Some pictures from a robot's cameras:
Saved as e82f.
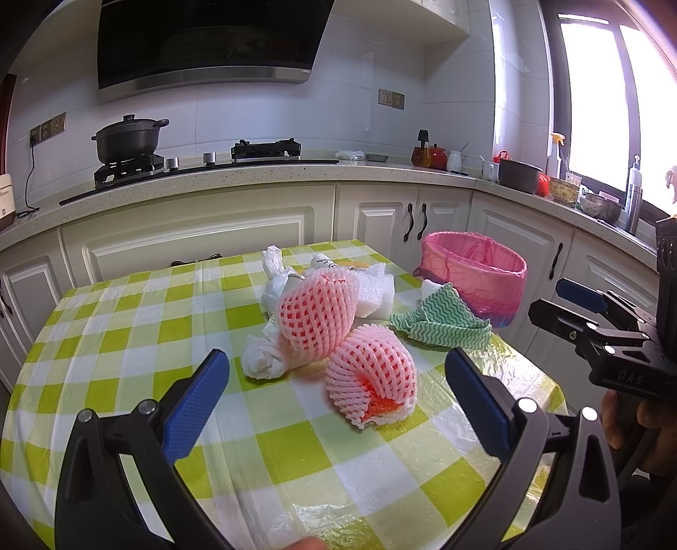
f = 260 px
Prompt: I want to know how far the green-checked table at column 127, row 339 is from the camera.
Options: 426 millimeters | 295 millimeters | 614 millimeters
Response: 295 millimeters

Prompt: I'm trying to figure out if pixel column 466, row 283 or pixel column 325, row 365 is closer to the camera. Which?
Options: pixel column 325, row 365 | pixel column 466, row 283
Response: pixel column 325, row 365

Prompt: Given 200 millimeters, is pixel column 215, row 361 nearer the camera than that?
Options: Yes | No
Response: Yes

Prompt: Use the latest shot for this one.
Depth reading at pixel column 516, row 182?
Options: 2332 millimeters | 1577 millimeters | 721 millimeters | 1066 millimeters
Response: 721 millimeters

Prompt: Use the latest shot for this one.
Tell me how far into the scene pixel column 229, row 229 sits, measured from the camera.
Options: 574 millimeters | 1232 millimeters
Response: 574 millimeters

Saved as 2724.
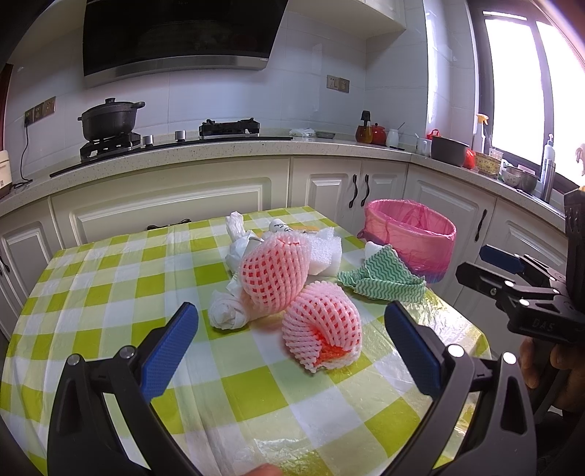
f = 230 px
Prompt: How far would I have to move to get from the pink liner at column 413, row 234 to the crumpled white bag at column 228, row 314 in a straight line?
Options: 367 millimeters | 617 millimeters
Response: 367 millimeters

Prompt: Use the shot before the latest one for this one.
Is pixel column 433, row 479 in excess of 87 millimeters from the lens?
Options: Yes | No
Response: Yes

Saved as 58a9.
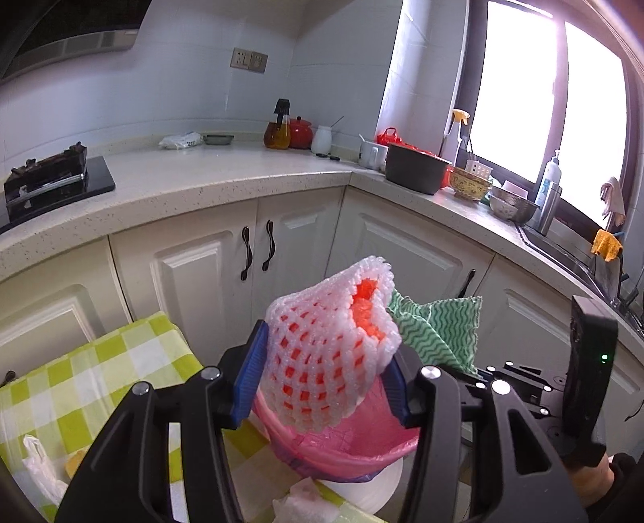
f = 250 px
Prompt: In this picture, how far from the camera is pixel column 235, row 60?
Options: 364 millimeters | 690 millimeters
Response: 690 millimeters

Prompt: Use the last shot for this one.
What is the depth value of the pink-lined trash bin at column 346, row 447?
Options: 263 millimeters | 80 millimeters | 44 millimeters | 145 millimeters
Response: 263 millimeters

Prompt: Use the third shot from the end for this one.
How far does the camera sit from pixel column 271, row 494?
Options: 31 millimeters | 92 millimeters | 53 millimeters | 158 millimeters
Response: 158 millimeters

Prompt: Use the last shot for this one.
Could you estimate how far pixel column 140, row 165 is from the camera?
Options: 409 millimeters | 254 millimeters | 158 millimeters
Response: 409 millimeters

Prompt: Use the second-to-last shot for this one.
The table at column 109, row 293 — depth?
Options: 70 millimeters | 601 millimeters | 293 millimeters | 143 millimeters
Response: 293 millimeters

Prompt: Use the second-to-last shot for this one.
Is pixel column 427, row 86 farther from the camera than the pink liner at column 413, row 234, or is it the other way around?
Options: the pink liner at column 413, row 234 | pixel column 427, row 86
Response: pixel column 427, row 86

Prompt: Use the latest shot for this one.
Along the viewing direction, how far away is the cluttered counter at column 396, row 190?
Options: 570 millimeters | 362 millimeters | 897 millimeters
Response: 570 millimeters

